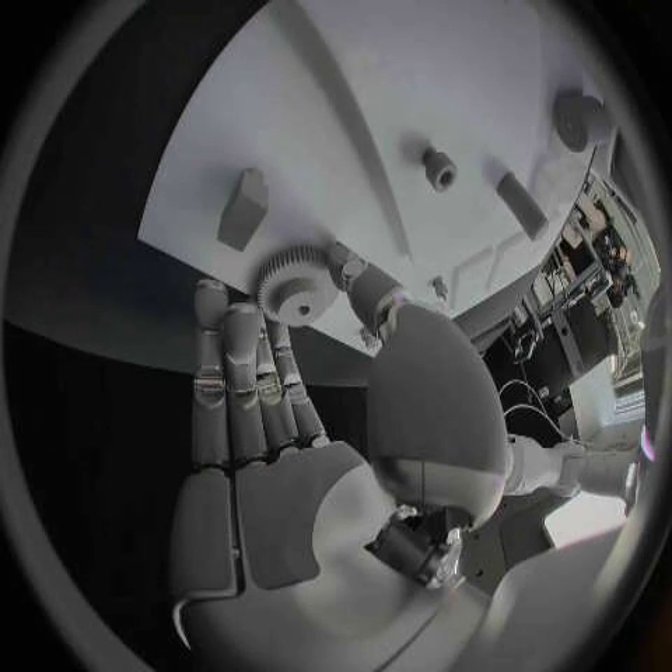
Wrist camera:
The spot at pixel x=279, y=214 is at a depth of 3.6 in.
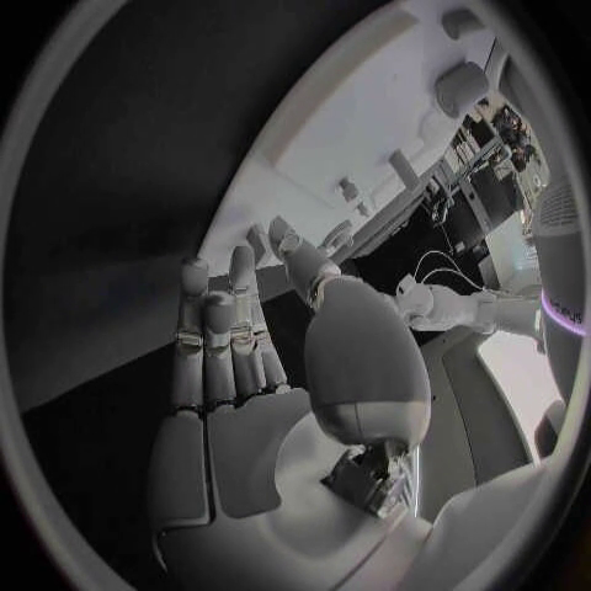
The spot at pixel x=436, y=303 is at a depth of 16.9 in.
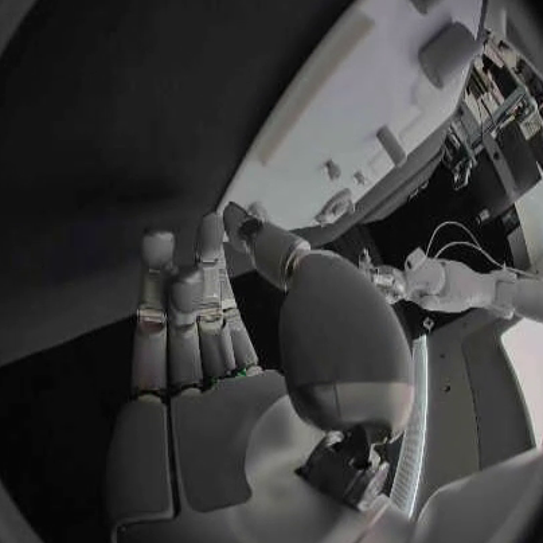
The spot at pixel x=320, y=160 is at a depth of 6.2 in.
